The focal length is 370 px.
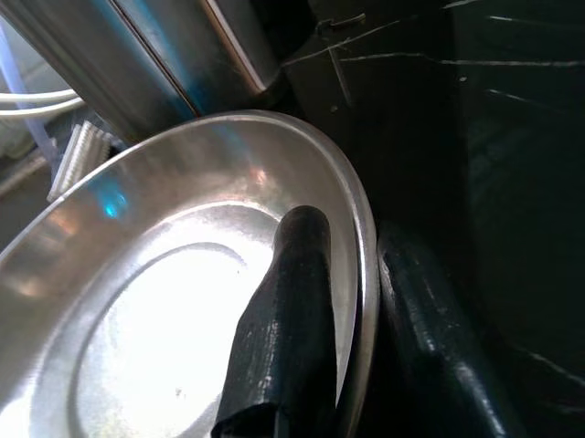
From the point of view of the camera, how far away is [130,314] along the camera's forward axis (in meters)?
0.16

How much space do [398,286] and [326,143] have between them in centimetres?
6.5

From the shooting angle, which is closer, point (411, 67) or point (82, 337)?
point (82, 337)

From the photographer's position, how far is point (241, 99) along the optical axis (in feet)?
0.68

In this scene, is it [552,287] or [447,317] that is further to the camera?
[552,287]

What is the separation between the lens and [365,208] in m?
0.10

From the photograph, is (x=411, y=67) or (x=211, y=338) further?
(x=411, y=67)

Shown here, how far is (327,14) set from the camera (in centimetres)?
28.9

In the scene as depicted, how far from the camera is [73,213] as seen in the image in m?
0.18

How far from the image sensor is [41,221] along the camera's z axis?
0.18 m

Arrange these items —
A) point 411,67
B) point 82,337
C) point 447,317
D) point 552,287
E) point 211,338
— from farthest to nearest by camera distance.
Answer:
point 411,67 > point 82,337 > point 211,338 > point 552,287 > point 447,317

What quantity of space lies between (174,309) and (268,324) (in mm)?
104

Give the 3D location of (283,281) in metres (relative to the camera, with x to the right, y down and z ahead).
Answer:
(-0.002, 0.013, 0.068)

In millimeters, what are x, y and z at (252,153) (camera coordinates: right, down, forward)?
(-18, -25, 162)

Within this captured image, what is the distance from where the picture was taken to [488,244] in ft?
0.37

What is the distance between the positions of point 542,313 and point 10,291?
20.9cm

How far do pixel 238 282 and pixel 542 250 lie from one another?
10.3 centimetres

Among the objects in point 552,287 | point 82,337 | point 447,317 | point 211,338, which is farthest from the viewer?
point 82,337

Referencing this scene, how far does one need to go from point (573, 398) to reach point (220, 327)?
0.339 feet

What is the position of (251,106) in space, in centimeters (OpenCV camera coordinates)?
(-2.3, -6.1, 21.2)

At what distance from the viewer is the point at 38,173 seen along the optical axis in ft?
1.16

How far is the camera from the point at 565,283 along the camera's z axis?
95 mm

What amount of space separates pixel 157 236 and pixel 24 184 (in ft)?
0.87
